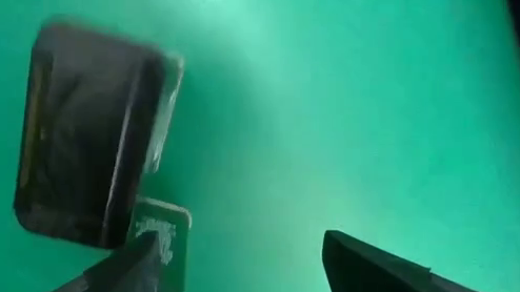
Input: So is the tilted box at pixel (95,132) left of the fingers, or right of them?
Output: I'm going with left.
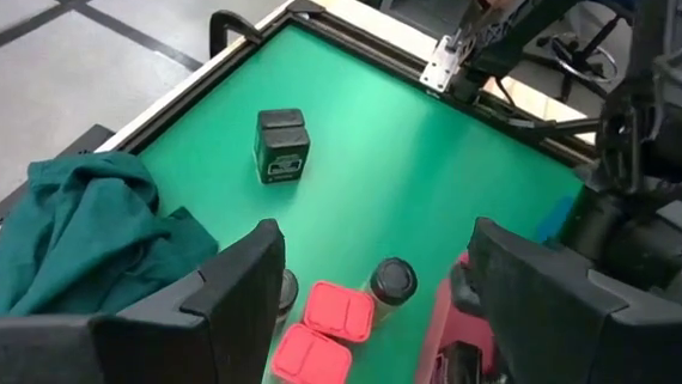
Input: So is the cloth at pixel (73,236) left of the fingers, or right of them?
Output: I'm going with left.
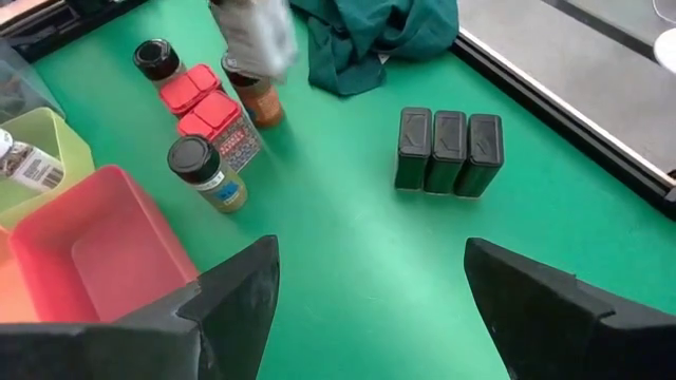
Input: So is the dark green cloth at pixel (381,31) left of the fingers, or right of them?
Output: I'm going with right.
